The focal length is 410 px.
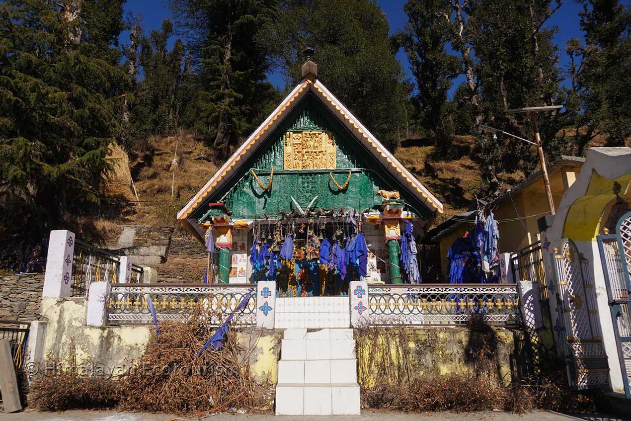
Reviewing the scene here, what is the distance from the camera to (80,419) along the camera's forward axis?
7457 millimetres

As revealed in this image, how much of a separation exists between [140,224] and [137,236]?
2.74 m

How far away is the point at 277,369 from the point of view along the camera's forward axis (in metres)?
8.54

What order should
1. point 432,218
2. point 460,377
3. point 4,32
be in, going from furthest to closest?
point 4,32 > point 432,218 > point 460,377

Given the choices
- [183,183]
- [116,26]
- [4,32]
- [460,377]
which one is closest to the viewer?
[460,377]

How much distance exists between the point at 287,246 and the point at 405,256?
3.51 m

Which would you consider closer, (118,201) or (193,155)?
(118,201)

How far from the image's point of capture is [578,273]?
8.32 metres

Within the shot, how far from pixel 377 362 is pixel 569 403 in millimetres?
3647

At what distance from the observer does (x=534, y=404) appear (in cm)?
791

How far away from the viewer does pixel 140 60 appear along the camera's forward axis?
4766cm

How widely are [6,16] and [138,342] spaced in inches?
767

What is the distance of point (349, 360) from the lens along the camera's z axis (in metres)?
8.41

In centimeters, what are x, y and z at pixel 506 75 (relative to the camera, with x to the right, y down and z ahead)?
(1339, -946, 2867)

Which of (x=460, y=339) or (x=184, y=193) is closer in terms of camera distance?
(x=460, y=339)

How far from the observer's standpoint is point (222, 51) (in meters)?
38.8

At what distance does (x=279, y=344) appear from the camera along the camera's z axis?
28.7 ft

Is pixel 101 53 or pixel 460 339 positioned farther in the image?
pixel 101 53

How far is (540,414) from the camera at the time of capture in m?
7.55

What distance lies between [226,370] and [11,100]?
55.4 feet

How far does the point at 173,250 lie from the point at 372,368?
19078 millimetres

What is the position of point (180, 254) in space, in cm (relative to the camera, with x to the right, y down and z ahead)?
(-820, 265, 2470)

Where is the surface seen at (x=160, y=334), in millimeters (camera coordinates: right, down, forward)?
(-3268, 2604, 8586)
